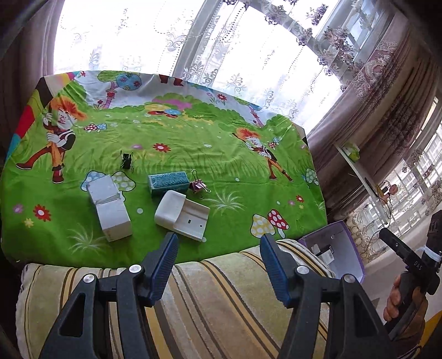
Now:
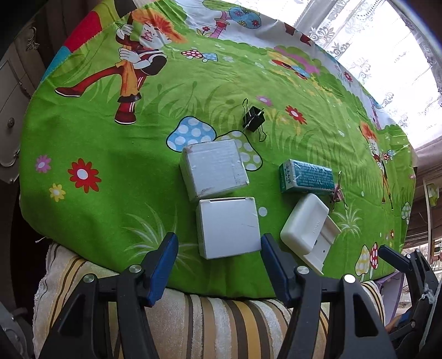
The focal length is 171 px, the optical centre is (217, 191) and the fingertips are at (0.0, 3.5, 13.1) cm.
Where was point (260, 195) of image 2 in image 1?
[136, 202]
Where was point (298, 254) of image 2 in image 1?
[170, 229]
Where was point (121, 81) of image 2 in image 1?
[51, 157]
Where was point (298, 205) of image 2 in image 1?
[161, 199]
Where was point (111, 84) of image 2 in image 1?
[46, 160]
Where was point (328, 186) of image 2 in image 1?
[181, 182]
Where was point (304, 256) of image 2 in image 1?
[175, 229]
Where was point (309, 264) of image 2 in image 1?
[184, 234]
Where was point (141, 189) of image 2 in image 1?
[72, 215]
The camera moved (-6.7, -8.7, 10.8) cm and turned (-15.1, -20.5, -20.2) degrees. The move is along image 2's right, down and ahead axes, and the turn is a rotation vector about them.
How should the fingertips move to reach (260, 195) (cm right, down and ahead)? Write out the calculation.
Match in image 1: (136, 202)
Lens distortion: small
Without the rotation = (136, 202) rotated by (15.1, 20.5, 20.2) degrees = (209, 141)
Shift in y = 141 - 195 = -54 px
Pixels from centre = 141 - 191 = -50 px
Depth = (focal length * move down - pixels from centre * move ahead) / shift = (171 * (-8.7) - (-50) * 10.8) / (-54) = (-1487.7 - (-540)) / (-54) = -947.7 / (-54) = 17.6 cm
Right of the camera = (x - centre x) * depth / focal length = (260 - 217) * 17.6 / 171 = 4.4 cm
Down from the camera = (y - centre y) * depth / focal length = (195 - 191) * 17.6 / 171 = 0.4 cm
Offset = (right, down, depth) - fingertips = (4.4, 0.4, 17.6) - (0.0, 3.5, 13.1) = (4.4, -3.1, 4.5) cm
Between the fingers? no
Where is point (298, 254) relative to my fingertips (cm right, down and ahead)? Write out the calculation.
Match in image 1: (170, 229)
Lens distortion: too large to triangulate
Depth by eye ~ 15.4 cm
Right of the camera ~ 8.3 cm
Down from the camera ~ 6.6 cm
Offset = (right, down, depth) - fingertips = (8.3, 6.6, 15.4) - (0.0, 3.5, 13.1) = (8.3, 3.1, 2.3) cm
Between the fingers? no
